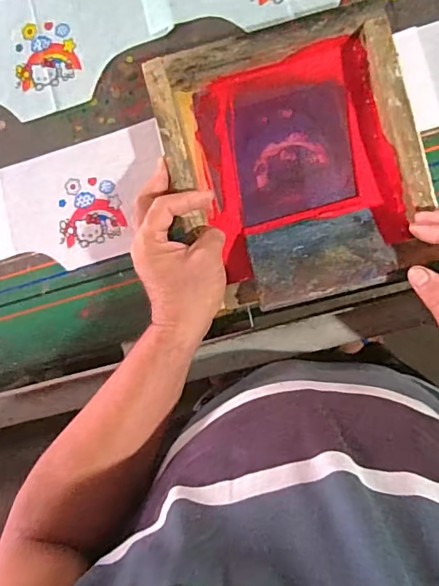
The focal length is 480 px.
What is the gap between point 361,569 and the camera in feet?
0.865

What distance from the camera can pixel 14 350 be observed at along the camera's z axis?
0.569 metres

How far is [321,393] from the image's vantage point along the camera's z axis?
39.0 centimetres

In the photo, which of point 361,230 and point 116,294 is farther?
point 116,294

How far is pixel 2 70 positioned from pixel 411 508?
1.977 ft

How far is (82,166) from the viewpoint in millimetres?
552

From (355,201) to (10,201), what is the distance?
387 mm

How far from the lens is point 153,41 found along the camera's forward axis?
0.541 metres

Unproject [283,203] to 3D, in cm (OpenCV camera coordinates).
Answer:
(6.7, -9.5, 51.1)

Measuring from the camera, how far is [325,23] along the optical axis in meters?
0.459

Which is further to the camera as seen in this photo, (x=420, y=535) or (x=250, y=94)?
(x=250, y=94)

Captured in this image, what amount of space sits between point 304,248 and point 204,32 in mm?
274

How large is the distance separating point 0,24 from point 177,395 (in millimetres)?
480

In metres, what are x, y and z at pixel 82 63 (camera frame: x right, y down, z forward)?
(-0.157, -0.264, 0.551)

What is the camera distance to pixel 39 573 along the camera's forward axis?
14.37 inches

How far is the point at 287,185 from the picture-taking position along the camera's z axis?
1.675ft

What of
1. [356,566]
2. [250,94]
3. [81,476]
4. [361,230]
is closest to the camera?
[356,566]

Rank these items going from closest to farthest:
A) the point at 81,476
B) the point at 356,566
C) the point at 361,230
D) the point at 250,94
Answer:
the point at 356,566, the point at 81,476, the point at 361,230, the point at 250,94

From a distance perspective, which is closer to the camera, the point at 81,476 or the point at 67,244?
the point at 81,476

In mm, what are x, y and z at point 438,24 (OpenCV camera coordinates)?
(221, -272, 493)

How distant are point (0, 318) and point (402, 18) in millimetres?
546

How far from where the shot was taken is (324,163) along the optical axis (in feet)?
1.655

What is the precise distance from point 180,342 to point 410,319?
0.232 m
